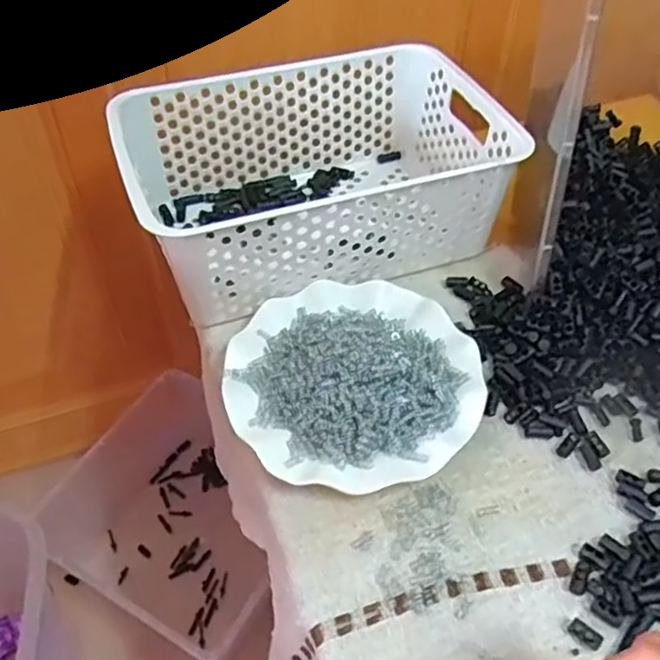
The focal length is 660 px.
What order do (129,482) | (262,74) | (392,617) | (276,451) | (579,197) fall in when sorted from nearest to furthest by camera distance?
(392,617)
(276,451)
(579,197)
(262,74)
(129,482)

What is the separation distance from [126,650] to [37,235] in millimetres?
514

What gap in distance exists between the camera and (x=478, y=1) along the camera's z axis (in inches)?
27.94

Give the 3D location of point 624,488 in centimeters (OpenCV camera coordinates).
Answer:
(19.5, 10.5, 43.7)

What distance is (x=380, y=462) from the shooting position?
435 millimetres

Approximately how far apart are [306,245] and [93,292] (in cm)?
40.6

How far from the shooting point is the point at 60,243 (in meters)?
0.738

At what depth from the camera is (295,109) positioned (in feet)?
2.045

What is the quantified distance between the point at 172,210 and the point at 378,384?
298mm

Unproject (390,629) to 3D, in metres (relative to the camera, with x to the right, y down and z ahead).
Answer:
(0.035, 0.173, 0.381)

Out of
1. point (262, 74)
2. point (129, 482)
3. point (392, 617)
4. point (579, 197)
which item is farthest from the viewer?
point (129, 482)

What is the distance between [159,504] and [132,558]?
3.24 inches

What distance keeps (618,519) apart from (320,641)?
0.672 ft

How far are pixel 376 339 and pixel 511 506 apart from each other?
0.466 ft

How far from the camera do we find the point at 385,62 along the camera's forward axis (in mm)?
627

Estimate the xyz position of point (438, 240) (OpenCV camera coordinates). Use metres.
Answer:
(0.092, -0.076, 0.556)

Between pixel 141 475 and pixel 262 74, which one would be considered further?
pixel 141 475

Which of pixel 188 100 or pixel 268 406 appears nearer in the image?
pixel 268 406

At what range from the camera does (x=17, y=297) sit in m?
0.765

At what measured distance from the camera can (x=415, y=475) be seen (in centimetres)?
43.1

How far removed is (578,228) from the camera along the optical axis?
20.54 inches

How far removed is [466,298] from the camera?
0.552 m

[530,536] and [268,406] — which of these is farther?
[268,406]
